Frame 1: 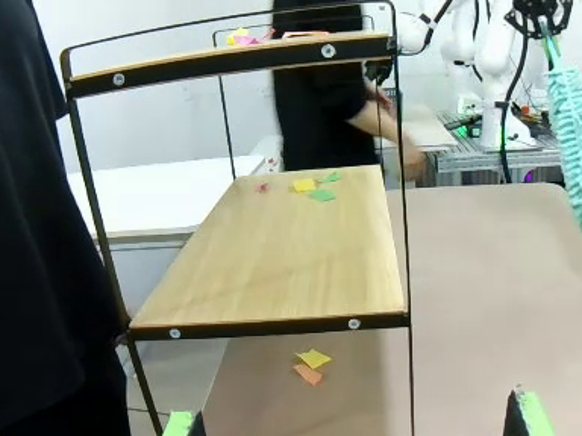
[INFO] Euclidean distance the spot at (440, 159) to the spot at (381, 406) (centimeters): 171
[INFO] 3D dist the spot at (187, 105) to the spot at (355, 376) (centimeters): 310
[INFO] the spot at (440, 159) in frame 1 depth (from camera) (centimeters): 208
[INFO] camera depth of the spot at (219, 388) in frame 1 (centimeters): 56
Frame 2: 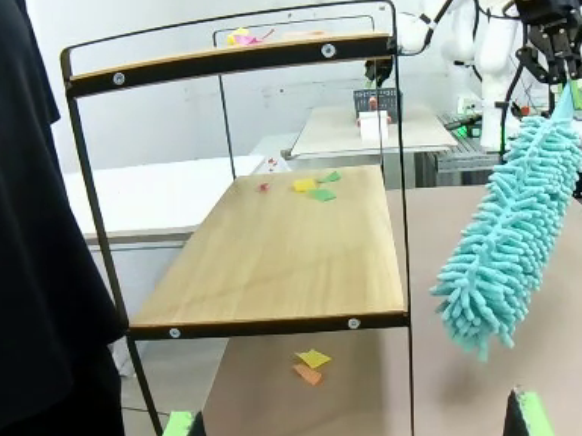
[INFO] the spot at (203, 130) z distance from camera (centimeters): 366
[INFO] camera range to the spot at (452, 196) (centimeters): 108
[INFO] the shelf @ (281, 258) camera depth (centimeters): 46
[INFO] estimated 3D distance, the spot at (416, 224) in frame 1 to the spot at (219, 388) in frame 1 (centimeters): 51
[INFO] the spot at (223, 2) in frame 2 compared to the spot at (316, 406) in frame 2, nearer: spot at (316, 406) in frame 2
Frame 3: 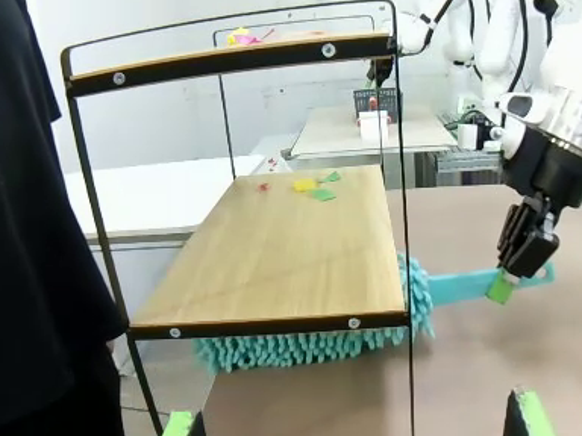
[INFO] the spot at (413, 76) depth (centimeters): 324
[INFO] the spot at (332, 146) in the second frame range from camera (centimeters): 199
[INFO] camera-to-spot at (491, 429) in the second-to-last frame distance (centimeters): 45
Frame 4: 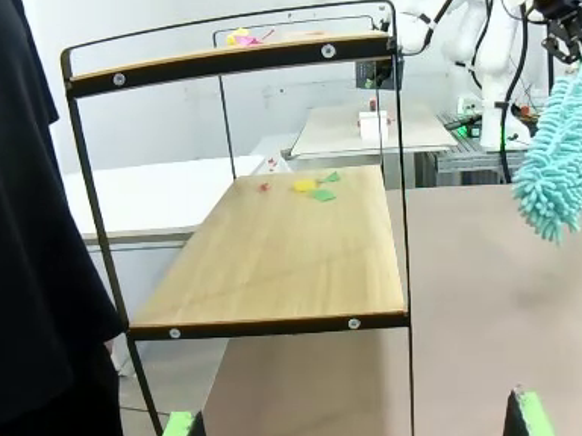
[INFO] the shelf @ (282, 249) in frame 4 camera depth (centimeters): 48
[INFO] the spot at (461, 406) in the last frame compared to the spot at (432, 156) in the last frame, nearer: spot at (461, 406) in the last frame
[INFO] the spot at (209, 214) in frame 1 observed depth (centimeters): 60
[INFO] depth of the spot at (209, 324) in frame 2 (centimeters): 37
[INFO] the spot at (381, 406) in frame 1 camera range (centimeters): 51
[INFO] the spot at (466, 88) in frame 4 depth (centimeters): 307
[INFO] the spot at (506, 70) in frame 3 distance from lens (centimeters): 185
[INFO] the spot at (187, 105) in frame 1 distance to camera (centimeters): 343
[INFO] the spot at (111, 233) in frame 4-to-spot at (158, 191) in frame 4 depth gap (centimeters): 26
